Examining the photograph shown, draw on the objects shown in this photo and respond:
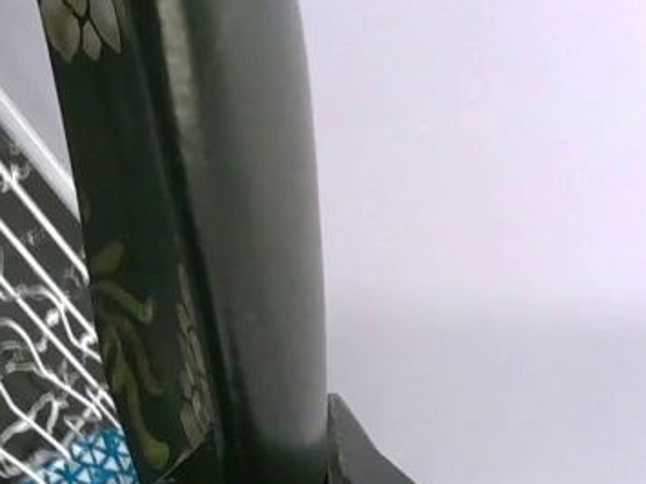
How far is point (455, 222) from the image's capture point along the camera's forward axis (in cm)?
50.7

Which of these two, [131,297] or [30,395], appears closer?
[131,297]

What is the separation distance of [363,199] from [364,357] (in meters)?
0.148

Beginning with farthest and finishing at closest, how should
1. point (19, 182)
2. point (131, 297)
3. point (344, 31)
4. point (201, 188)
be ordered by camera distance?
point (19, 182), point (344, 31), point (131, 297), point (201, 188)

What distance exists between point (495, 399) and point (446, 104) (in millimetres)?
252

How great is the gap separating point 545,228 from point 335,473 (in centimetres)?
42.5

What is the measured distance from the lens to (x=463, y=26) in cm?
43.9

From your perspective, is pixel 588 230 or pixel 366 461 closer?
pixel 366 461

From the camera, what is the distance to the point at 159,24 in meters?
0.077

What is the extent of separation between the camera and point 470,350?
0.561 meters

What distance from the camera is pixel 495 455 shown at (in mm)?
612

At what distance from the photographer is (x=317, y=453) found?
101 mm

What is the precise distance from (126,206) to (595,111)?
37.6 centimetres

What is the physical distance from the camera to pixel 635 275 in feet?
1.612

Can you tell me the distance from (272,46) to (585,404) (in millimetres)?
536

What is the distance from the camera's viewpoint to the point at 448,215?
0.505 meters

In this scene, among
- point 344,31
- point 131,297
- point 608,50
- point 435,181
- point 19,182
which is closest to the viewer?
point 131,297

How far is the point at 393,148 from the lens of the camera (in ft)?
1.608

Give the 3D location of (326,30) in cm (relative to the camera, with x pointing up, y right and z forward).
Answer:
(13.1, 0.2, 46.0)

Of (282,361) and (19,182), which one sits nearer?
(282,361)

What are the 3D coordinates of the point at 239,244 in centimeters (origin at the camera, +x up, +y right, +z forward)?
(0.0, -1.0, 8.5)

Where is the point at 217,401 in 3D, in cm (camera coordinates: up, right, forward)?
(-2.0, -1.3, 8.8)

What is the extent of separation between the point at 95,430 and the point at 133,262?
0.421 m
